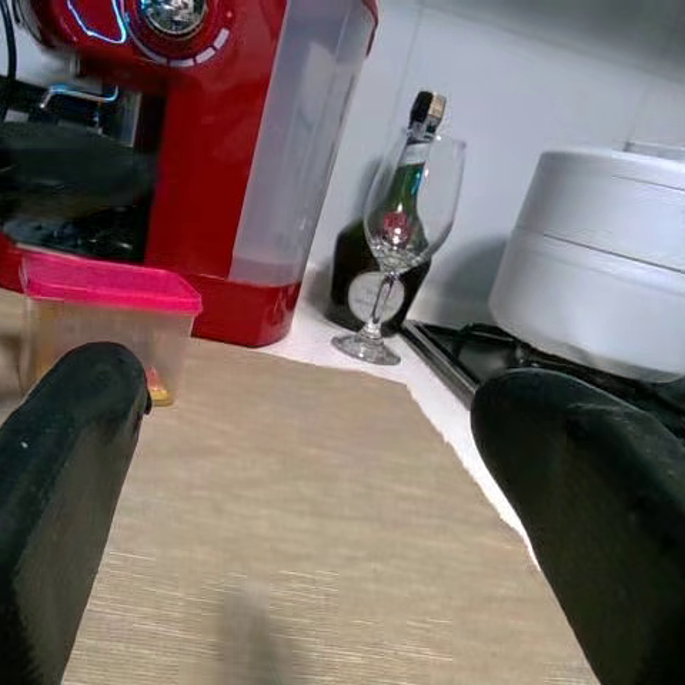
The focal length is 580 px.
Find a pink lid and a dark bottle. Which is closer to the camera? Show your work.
Pink lid: pixel (110, 281), depth ≈ 30.6 cm
Dark bottle: pixel (350, 269), depth ≈ 59.5 cm
Comparison: 30.6 < 59.5
Closer: pink lid
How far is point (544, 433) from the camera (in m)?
0.082
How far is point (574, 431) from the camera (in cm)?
7.5
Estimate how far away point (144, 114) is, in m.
0.489
